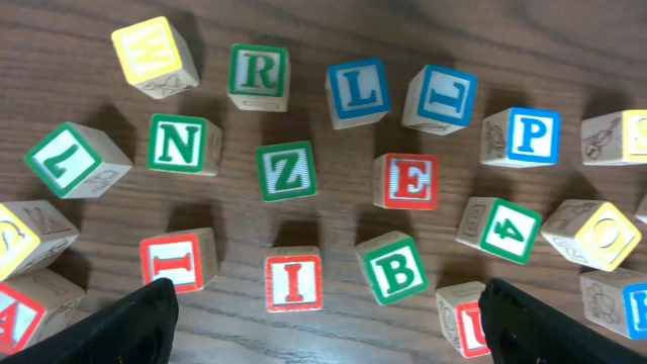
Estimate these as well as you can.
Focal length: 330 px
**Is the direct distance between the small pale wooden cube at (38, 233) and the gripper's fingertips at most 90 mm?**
no

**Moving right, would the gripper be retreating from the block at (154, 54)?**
yes

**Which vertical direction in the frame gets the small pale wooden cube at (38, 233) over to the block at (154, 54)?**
up

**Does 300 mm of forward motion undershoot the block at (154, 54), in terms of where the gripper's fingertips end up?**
no

